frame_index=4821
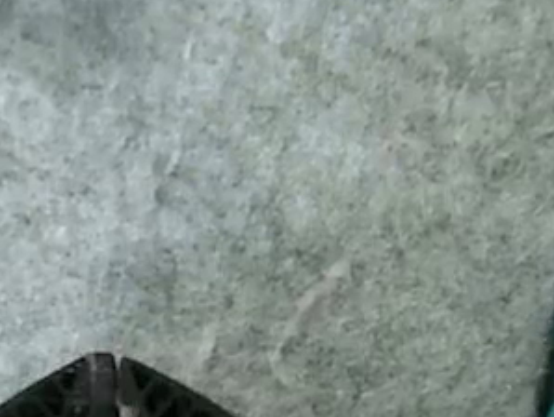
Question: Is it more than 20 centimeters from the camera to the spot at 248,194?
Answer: no

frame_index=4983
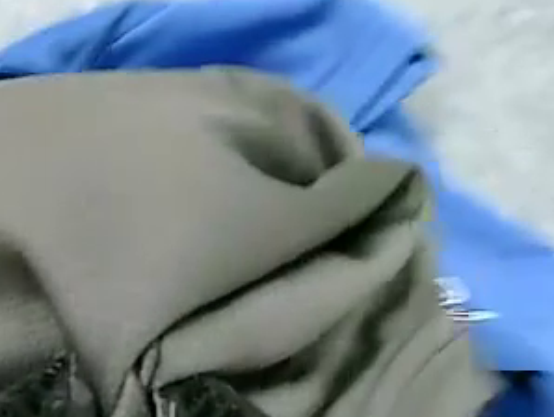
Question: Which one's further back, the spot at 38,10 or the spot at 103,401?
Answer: the spot at 38,10

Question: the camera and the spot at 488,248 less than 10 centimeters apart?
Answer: no

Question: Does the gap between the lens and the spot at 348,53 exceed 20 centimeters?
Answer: yes

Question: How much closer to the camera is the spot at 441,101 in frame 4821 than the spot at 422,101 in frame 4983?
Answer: 22.1 centimeters

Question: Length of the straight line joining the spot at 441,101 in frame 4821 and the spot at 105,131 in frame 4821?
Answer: 5.4 centimeters

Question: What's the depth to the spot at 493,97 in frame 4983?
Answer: 37.2 centimeters

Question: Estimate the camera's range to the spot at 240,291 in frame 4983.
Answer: 14.4 centimeters

